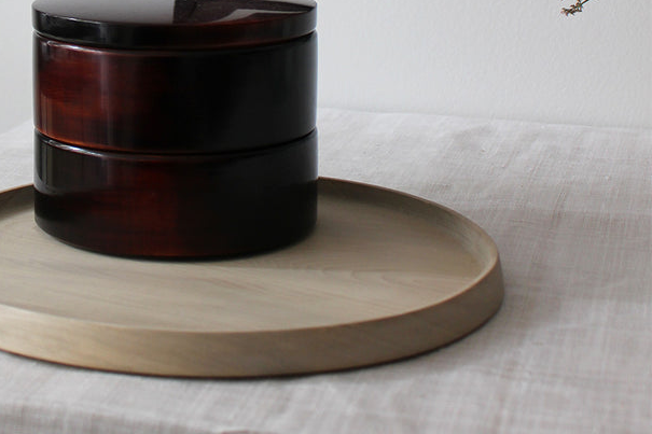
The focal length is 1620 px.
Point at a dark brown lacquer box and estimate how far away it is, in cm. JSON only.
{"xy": [175, 119], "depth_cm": 97.4}
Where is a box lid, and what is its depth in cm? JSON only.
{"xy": [172, 15], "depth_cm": 99.8}
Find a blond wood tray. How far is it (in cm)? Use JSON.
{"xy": [212, 304], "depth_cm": 93.5}
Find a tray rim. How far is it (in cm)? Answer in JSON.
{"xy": [95, 332], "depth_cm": 87.7}
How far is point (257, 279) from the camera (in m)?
0.970
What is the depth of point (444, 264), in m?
0.999
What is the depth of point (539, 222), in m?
1.105
